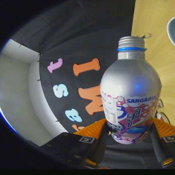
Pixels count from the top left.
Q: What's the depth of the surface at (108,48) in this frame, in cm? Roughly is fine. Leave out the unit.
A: 69
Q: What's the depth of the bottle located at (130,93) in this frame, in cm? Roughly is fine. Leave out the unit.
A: 7
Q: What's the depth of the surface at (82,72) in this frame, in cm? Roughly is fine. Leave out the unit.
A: 80
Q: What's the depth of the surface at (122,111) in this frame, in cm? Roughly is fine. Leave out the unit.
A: 8
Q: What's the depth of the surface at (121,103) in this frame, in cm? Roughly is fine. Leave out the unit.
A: 8
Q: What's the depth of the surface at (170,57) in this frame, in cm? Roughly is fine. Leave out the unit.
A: 18
